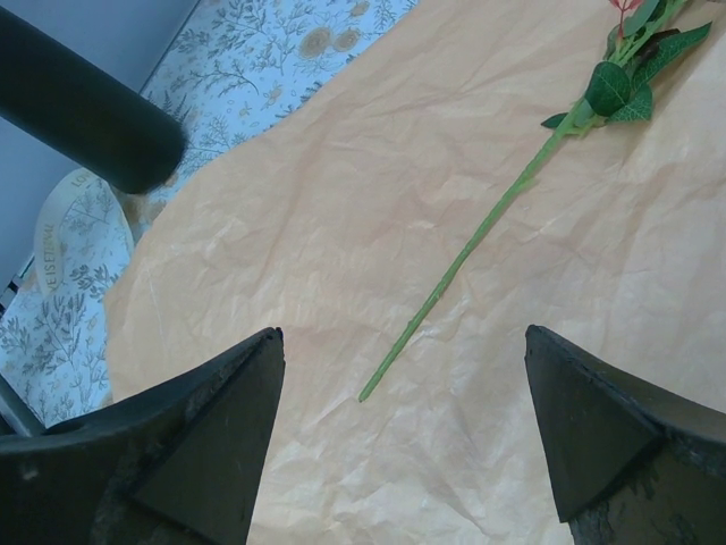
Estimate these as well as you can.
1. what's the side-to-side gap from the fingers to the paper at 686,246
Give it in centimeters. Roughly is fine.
15 to the right
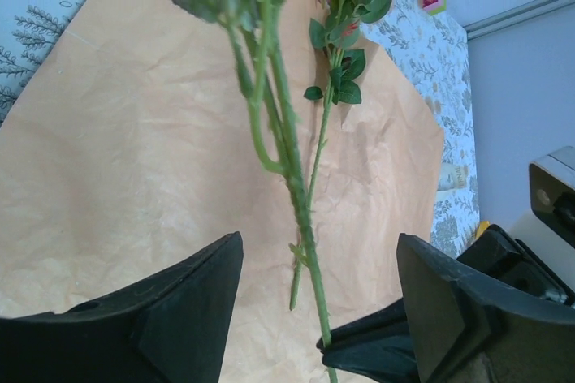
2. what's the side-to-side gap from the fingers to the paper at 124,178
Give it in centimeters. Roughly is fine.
14 to the left
